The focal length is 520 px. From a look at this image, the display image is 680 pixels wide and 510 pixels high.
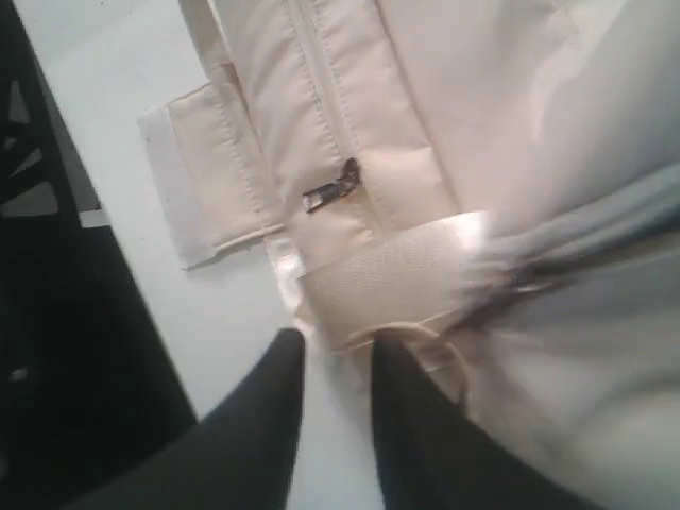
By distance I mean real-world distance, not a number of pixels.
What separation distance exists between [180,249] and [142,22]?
0.545 feet

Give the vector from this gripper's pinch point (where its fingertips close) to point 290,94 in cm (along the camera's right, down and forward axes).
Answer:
(-2.8, -11.4, 19.1)

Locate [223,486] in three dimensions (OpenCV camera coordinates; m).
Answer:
(-0.014, 0.030, 0.062)

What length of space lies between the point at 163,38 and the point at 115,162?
92 millimetres

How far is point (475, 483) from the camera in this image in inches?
2.56

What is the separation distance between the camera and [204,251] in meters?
0.338

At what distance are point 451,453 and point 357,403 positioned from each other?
0.807ft

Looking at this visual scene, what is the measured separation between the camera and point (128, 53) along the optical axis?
14.69 inches

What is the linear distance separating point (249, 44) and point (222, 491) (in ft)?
0.998

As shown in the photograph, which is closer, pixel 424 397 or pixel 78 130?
pixel 424 397

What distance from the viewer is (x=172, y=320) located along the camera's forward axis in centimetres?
33.7

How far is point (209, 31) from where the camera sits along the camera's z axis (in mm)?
350

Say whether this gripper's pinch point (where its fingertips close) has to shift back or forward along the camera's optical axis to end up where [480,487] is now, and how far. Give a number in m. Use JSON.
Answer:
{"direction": "back", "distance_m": 0.056}

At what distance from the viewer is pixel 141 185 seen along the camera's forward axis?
35.6 cm

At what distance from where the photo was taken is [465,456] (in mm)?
72

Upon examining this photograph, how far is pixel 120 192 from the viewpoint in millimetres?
359

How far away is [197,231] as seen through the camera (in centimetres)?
34.1

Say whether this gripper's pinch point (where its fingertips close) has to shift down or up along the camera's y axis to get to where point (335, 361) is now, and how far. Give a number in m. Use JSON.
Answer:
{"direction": "down", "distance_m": 0.046}

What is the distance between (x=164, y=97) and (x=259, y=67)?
82 mm

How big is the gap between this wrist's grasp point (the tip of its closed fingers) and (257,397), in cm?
3.7

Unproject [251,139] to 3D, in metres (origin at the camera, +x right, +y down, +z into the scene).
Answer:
(-0.056, -0.059, 0.335)

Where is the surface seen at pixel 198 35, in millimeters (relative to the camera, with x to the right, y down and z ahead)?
(-94, -131, 351)

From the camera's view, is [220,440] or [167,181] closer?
[220,440]

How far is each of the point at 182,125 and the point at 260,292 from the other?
0.125m

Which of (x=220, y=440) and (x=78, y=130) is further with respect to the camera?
(x=78, y=130)
